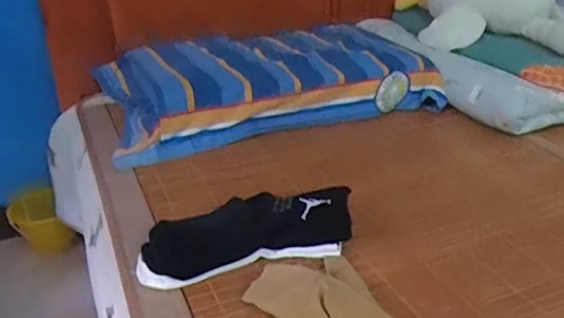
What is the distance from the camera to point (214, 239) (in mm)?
629

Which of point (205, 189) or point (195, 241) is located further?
point (205, 189)

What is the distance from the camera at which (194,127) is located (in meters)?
0.908

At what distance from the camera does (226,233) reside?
2.091 feet

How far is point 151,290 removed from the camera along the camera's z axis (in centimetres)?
57.2

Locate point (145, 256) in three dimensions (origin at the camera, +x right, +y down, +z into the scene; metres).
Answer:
(-0.156, 0.112, 0.594)

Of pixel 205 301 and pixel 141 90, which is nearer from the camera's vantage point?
pixel 205 301

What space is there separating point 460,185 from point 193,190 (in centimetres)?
40.4

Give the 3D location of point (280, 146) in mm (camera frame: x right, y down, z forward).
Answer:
(-3, -23, 916)

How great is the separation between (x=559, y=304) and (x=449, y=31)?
0.777 meters

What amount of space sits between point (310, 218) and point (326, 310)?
160 mm

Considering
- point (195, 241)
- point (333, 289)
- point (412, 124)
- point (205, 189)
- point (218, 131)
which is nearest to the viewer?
point (333, 289)

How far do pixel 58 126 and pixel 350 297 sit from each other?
2.842ft

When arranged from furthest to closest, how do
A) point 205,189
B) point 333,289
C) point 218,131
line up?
point 218,131
point 205,189
point 333,289

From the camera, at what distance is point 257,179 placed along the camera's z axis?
0.832 m

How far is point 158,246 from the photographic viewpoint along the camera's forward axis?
1.980 feet

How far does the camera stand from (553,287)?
0.583 metres

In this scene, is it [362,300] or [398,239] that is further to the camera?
[398,239]

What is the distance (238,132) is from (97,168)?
0.810ft

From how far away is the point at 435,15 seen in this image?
1237mm

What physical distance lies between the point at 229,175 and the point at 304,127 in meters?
0.218

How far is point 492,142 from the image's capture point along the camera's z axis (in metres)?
0.938

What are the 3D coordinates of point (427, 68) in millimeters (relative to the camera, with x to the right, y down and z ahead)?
(302, -188, 1072)
